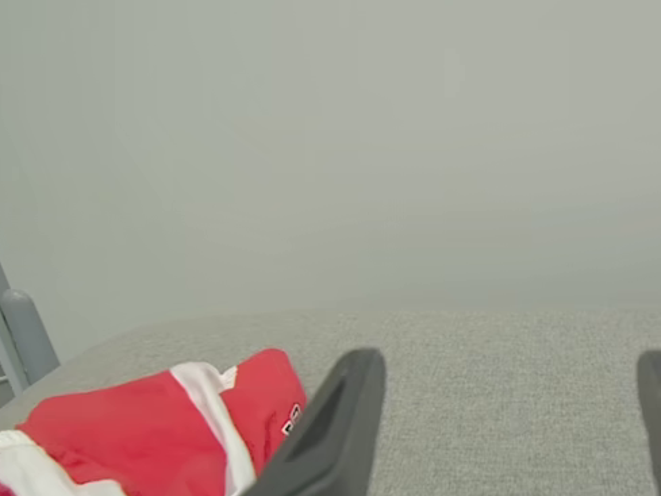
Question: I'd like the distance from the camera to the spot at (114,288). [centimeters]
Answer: 95.0 cm

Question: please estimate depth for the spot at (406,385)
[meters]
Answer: 0.357 m

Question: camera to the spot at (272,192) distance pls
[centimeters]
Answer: 81.1 cm

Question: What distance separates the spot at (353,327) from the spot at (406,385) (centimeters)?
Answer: 10.1 cm

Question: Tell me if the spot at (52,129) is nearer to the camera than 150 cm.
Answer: Yep

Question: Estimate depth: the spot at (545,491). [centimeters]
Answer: 25.5 cm

